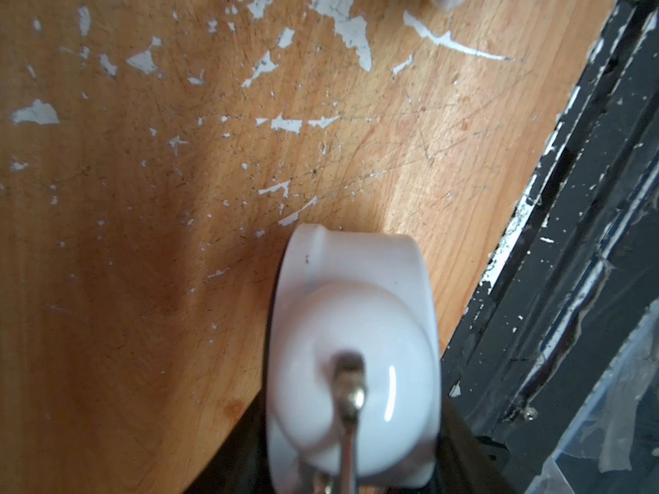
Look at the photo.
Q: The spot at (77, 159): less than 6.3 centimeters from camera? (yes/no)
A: No
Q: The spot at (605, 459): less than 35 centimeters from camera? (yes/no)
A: Yes
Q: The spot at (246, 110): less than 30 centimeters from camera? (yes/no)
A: Yes
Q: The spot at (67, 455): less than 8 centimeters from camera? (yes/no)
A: No
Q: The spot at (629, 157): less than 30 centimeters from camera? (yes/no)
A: Yes
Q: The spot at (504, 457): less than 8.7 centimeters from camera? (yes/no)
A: No
